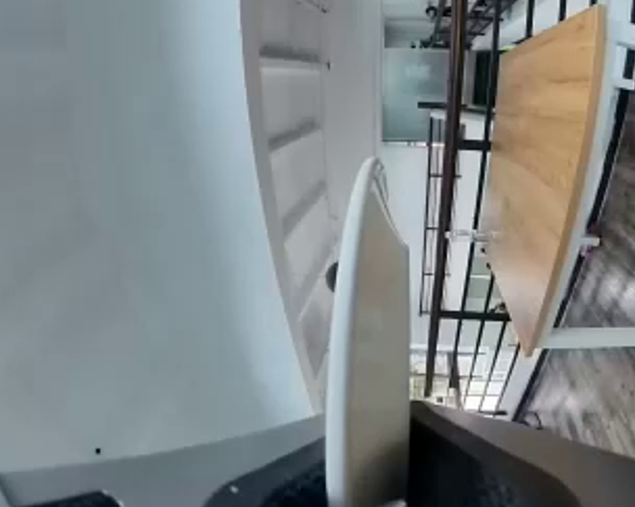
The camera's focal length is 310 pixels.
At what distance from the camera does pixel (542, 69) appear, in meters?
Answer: That's 0.715m.
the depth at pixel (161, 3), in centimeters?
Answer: Around 158.2cm.
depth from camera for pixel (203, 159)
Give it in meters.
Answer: The camera is 2.027m from pixel (203, 159).
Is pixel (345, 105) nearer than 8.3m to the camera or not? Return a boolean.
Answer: True
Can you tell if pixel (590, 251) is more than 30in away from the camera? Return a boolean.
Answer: True
